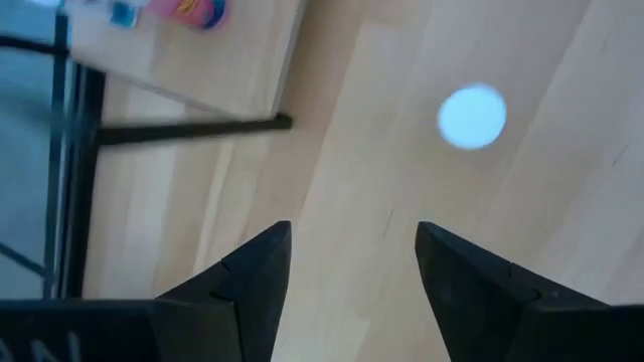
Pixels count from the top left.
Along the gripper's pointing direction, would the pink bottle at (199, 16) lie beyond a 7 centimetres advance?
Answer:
Yep
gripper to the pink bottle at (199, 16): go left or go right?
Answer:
Left
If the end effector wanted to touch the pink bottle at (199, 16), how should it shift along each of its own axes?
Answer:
9.2 centimetres left, 8.6 centimetres up, 13.8 centimetres forward
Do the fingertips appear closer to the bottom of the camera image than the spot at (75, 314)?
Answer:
Nope
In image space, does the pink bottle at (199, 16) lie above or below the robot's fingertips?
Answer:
Above
